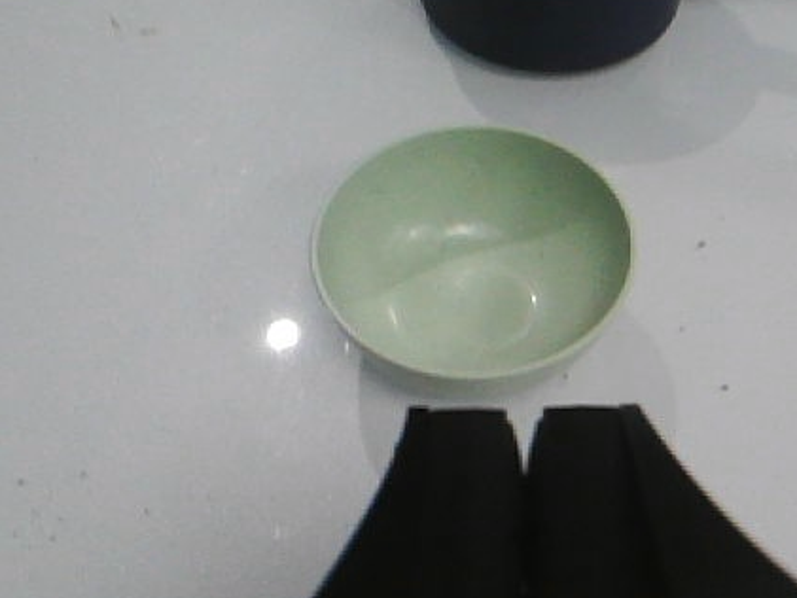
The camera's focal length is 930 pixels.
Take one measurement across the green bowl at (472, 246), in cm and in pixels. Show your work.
Real size ≈ 13.5 cm
Edges: (313, 254), (631, 254)
Size in pixels = 631 - 313 = 318 px
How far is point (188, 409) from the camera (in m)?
0.397
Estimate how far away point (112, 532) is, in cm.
36.3
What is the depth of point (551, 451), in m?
0.107
